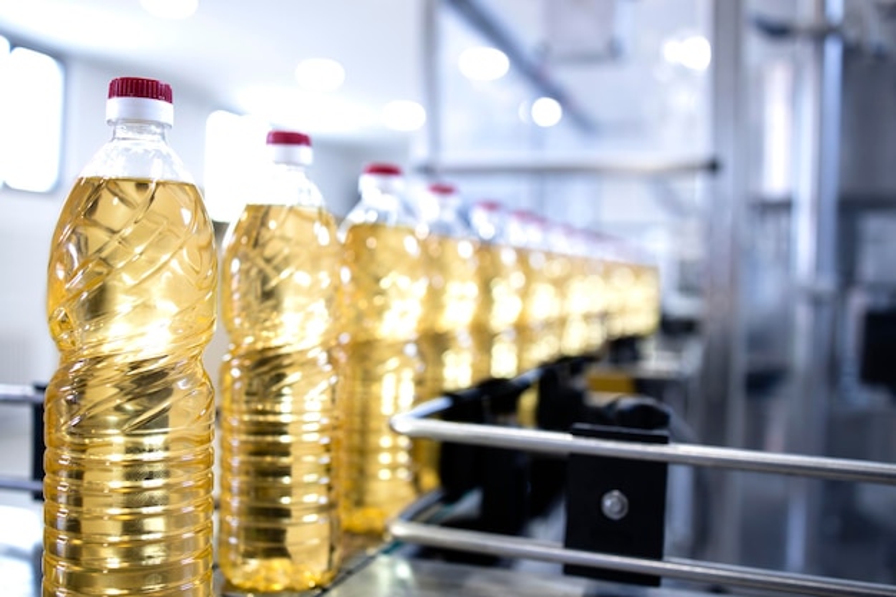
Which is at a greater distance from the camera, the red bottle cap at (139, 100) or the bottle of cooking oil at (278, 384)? The bottle of cooking oil lies farther out.
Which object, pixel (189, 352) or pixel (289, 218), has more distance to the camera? pixel (289, 218)
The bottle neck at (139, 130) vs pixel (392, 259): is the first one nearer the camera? Yes
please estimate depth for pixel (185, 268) It's 64.4 cm away.
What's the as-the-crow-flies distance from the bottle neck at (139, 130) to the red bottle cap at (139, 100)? About 3.3 cm apart.
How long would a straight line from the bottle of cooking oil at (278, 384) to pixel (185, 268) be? roughly 12.9 cm
